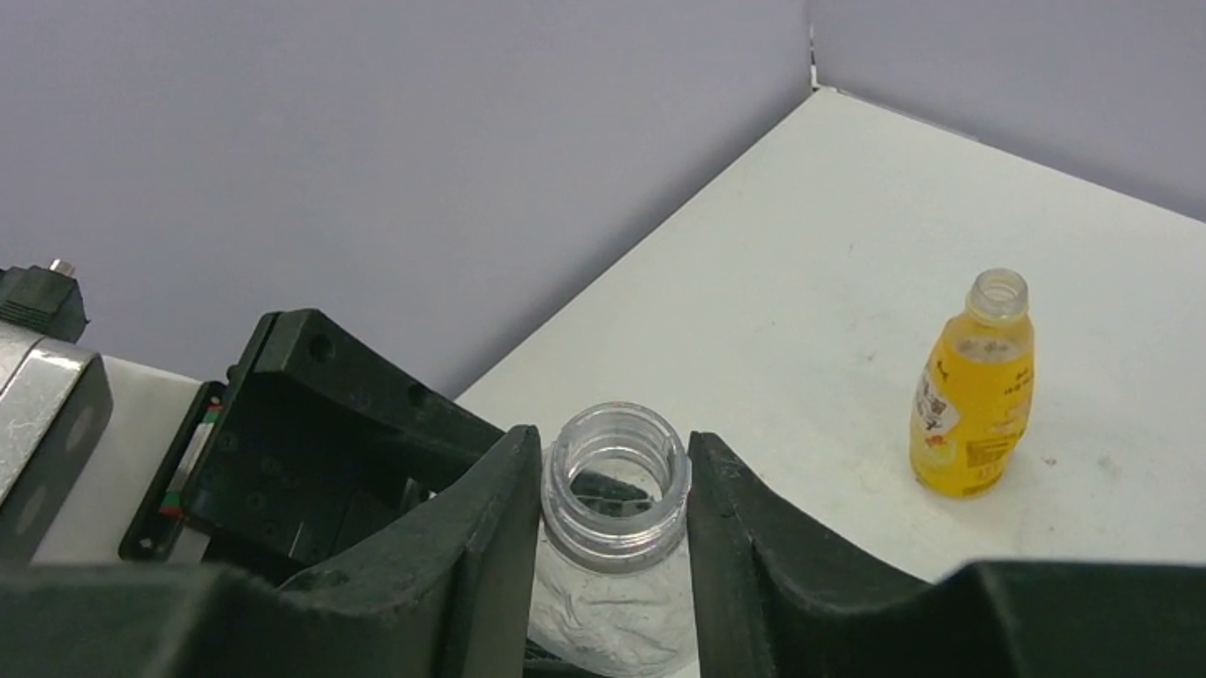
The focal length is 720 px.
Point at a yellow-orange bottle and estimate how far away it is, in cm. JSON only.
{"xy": [971, 406], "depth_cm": 44.7}
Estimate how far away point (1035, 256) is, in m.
0.649
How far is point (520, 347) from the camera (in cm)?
75.4
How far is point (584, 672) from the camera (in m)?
0.198
